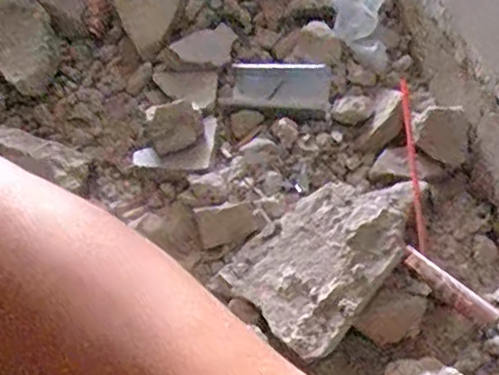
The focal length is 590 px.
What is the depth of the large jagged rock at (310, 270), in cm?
65.8
